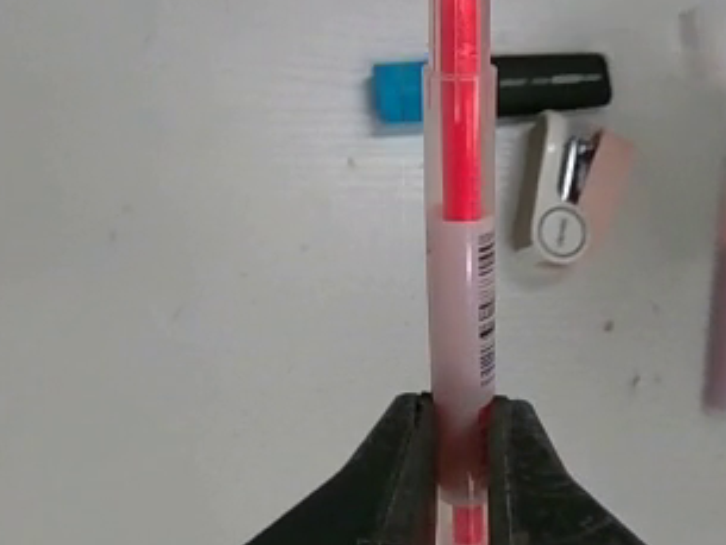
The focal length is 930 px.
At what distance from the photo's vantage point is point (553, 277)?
1.311 feet

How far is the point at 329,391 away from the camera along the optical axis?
381mm

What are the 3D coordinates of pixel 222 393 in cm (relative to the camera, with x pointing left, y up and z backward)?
(5.4, -4.8, -37.6)

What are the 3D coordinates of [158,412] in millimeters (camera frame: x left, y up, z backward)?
(77, -54, -372)

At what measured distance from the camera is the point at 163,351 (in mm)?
375

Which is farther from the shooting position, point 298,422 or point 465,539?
point 298,422

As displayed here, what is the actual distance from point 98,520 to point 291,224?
135 mm

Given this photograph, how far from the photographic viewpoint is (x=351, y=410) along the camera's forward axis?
1.251 feet

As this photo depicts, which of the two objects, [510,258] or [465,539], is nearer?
[465,539]

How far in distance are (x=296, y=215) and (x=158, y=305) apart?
0.065 m

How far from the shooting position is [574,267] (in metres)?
0.402

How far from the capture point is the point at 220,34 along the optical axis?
1.293ft

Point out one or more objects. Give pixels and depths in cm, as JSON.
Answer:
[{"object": "thin salmon-pink pen", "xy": [460, 179], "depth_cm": 12.9}]

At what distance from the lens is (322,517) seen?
0.095 m

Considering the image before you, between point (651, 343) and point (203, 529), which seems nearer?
point (203, 529)

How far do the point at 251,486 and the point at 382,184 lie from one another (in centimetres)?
13.3

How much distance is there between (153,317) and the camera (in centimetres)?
37.6

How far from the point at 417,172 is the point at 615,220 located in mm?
91
